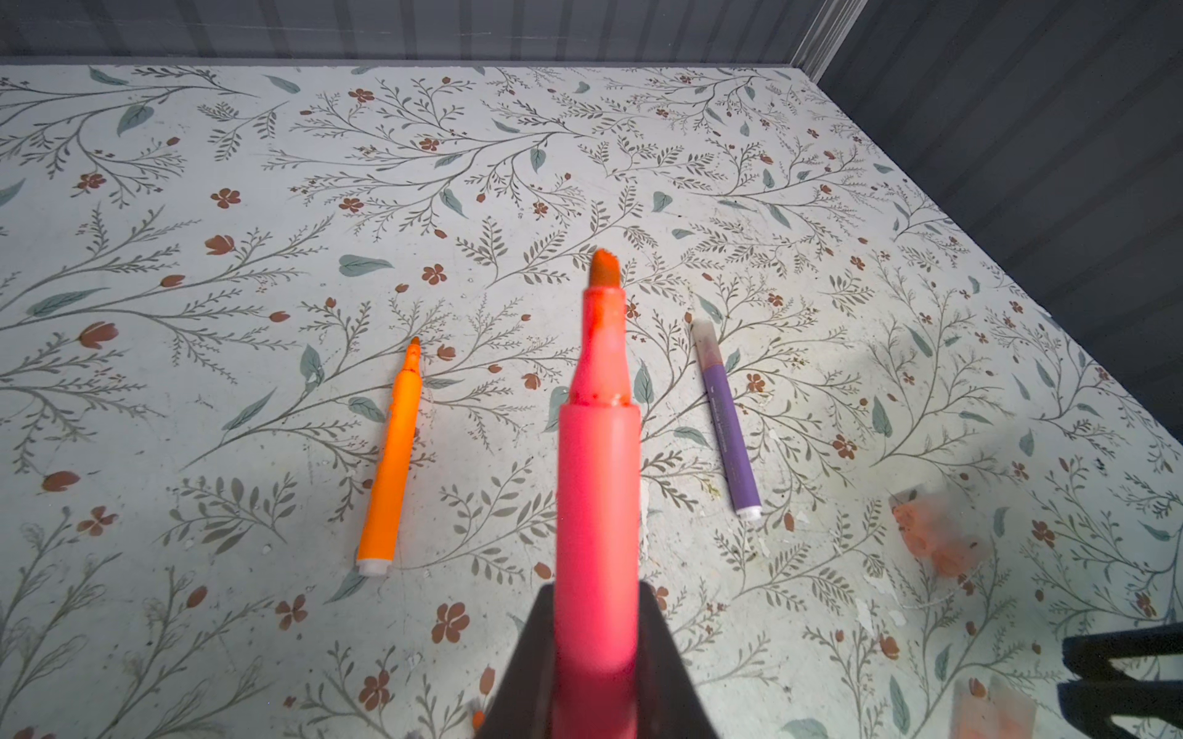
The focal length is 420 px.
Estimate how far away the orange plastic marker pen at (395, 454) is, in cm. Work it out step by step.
True size ~ 12.0 cm
Edges: (371, 575), (418, 340)
Apparent size = sqrt((418 - 371)**2 + (575 - 340)**2) = 240 px
Distance = focal length * true size / apparent size = 420 * 12.0 / 240 = 21.0 cm
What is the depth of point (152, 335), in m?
0.225
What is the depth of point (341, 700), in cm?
17.4
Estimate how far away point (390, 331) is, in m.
0.259
